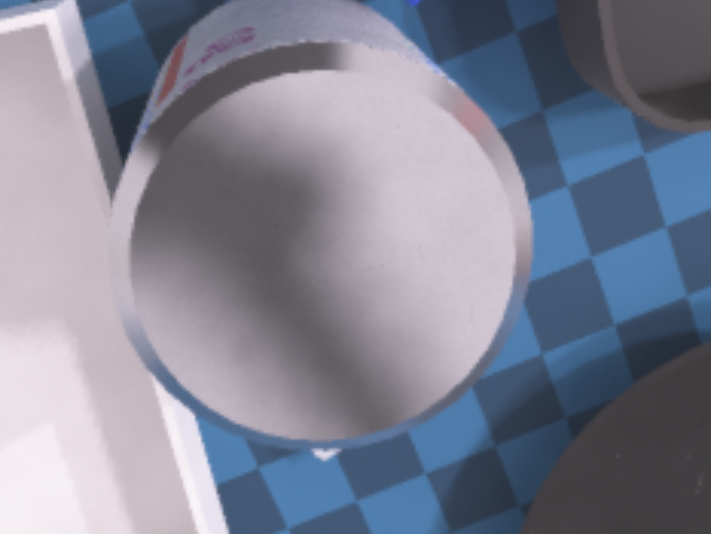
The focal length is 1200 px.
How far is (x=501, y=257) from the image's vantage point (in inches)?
8.20

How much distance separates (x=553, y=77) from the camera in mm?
312

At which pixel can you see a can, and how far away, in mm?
(315, 227), 203 mm

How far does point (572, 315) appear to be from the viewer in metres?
0.33

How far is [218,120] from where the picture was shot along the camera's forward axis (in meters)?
0.20
